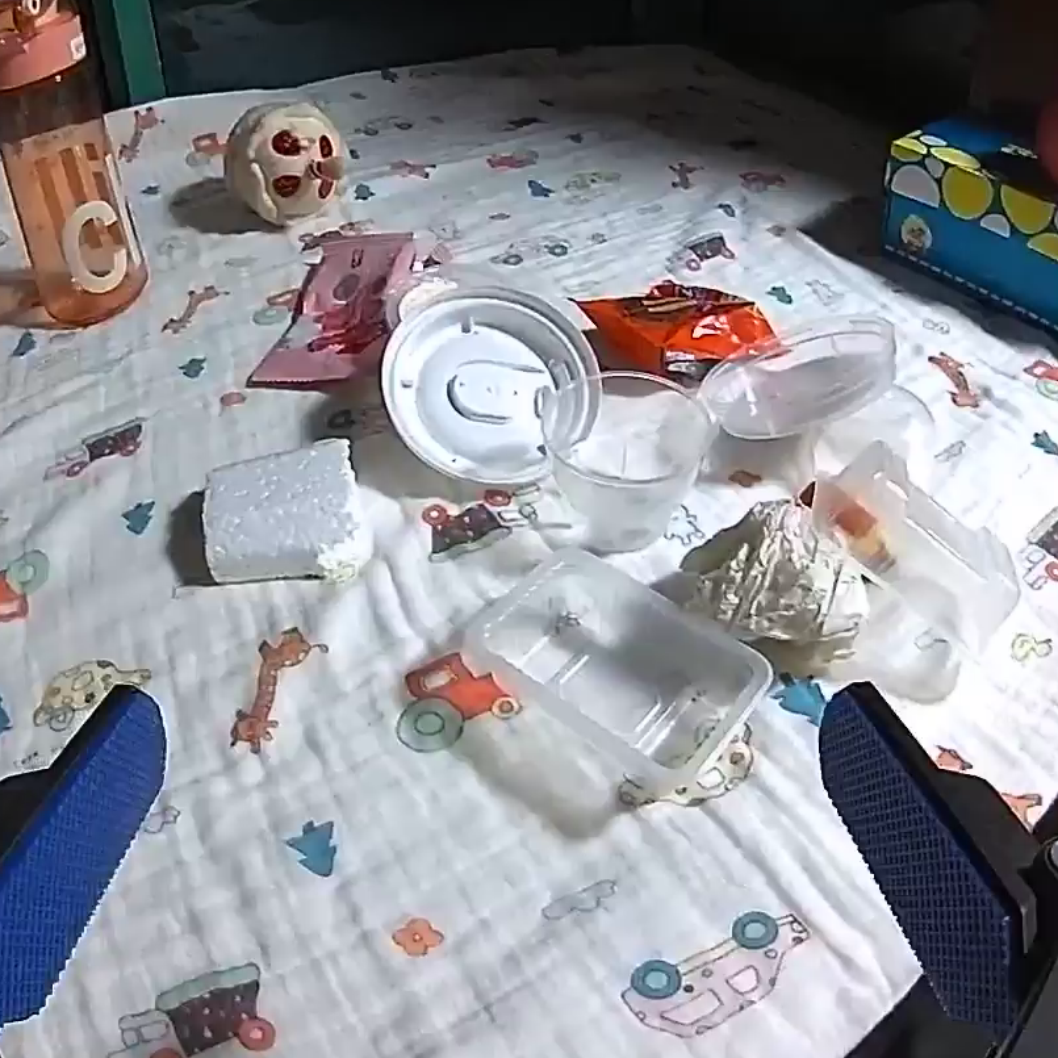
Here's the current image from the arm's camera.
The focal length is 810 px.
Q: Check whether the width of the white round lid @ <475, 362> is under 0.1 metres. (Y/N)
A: Y
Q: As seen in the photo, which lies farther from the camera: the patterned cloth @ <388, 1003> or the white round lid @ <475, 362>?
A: the white round lid
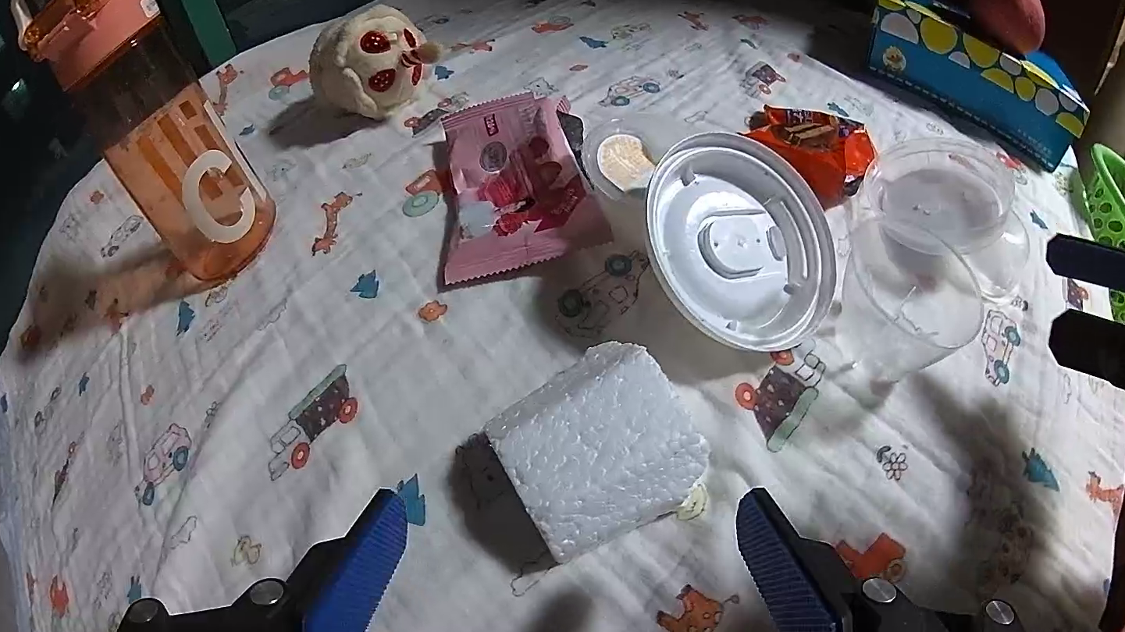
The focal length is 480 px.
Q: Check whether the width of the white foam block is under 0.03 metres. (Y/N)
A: N
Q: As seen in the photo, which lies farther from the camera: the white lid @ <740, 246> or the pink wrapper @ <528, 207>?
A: the pink wrapper
